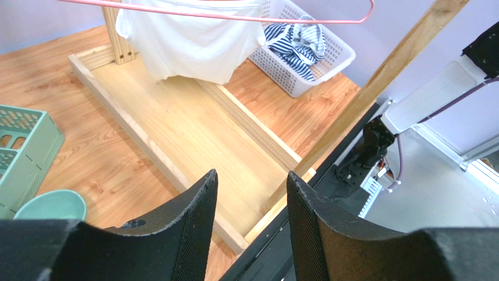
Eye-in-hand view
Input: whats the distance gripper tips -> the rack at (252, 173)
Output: That's about 42.9 cm.
